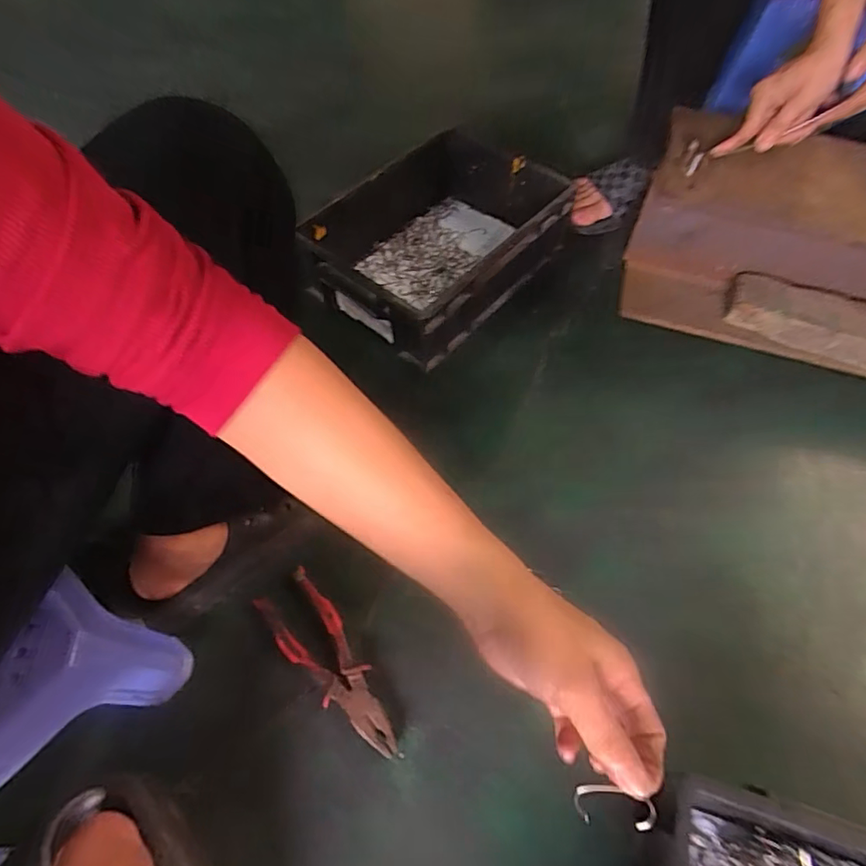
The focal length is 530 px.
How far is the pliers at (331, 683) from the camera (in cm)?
53.8
